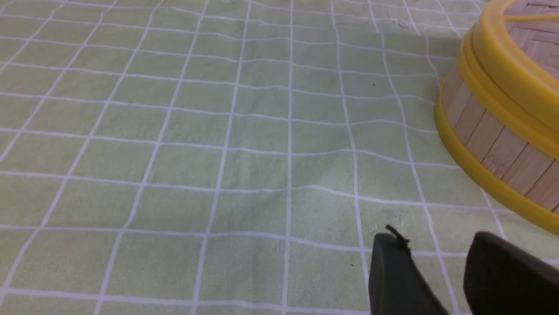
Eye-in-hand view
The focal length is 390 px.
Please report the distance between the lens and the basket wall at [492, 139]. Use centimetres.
The camera is 25.4 cm from the basket wall at [492, 139].

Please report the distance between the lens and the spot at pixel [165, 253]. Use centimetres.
The camera is 21.2 cm from the spot at pixel [165, 253].

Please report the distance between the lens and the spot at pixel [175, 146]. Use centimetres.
The camera is 26.8 cm from the spot at pixel [175, 146].

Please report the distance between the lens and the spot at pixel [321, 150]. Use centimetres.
The camera is 28.4 cm from the spot at pixel [321, 150].

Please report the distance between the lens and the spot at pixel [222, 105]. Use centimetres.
The camera is 30.6 cm from the spot at pixel [222, 105].

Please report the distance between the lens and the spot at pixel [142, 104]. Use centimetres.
The camera is 29.4 cm from the spot at pixel [142, 104].

